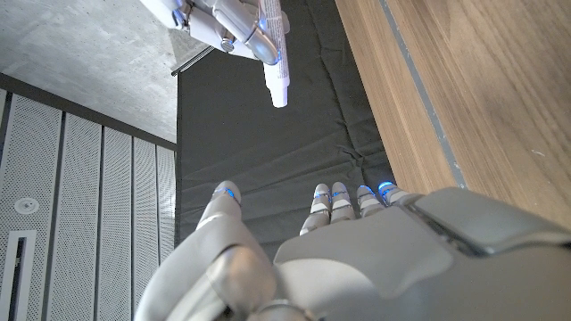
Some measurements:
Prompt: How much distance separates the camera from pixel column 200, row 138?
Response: 920 millimeters

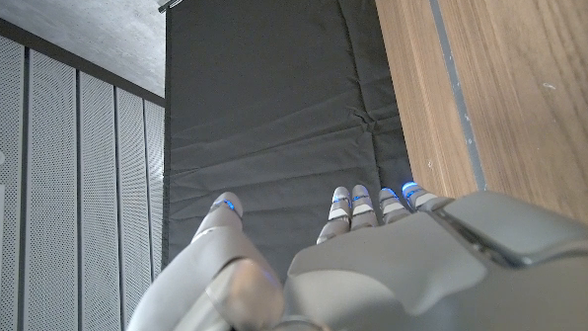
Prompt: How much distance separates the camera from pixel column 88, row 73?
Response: 1325 millimeters

